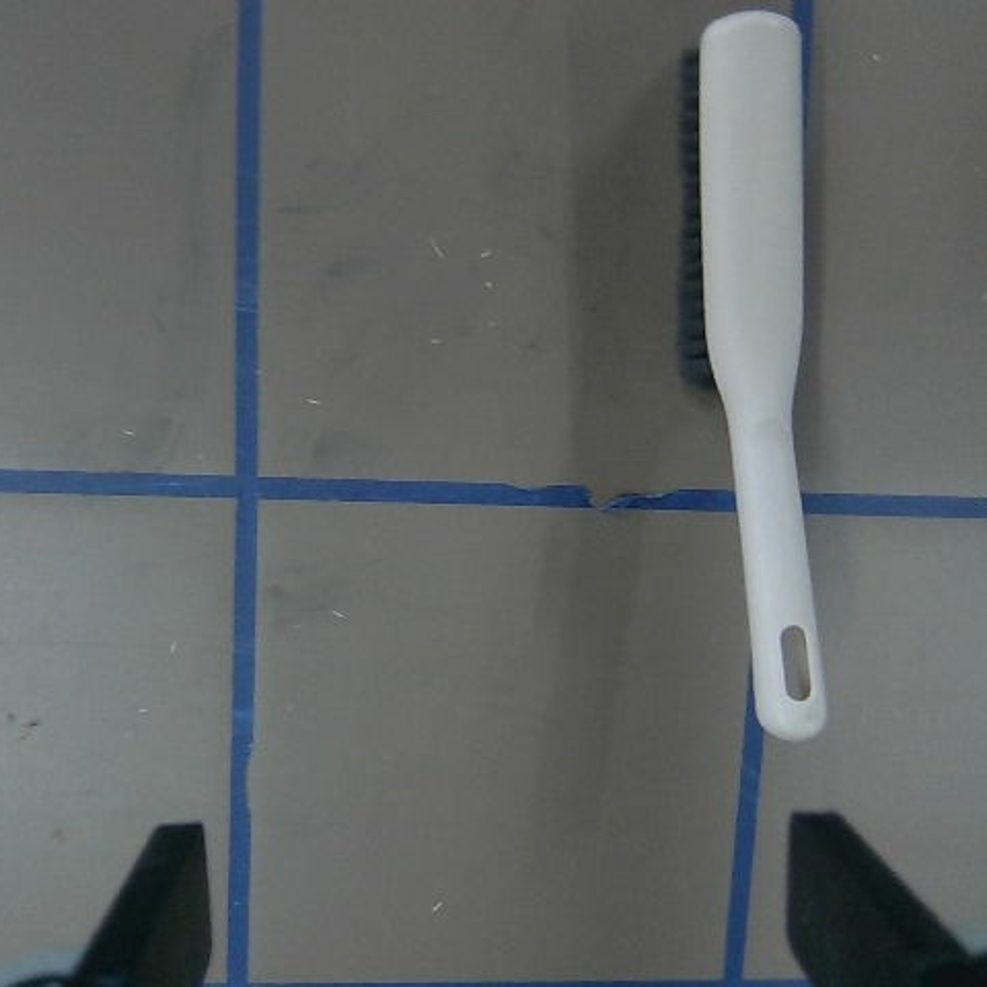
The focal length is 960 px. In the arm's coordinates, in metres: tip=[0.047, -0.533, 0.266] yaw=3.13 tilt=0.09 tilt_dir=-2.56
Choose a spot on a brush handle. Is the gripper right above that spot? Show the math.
Brush handle: pixel (751, 91)
Spot straight below the gripper: (408, 592)
Error right in the image: about 0.130 m
Error up in the image: about 0.197 m
Image right, in the arm's axes = (cos(yaw), sin(yaw)) = (cos(3.13), sin(3.13)) = (-1.000, 0.012)
Image up, in the arm's axes = (-sin(yaw), cos(yaw)) = (-0.012, -1.000)
Move = error right * image right + error up * image up = 0.130 * (-1.000, 0.012) + 0.197 * (-0.012, -1.000) = (-0.132, -0.195) m
Target = tip + move = (0.047, -0.533) + (-0.132, -0.195) = (-0.085, -0.728) m
Length of the move = sqrt((-0.132)^2 + (-0.195)^2) = 0.235 m
Lined up (within 0.02 m)? 0.235 >= 0.02, so no
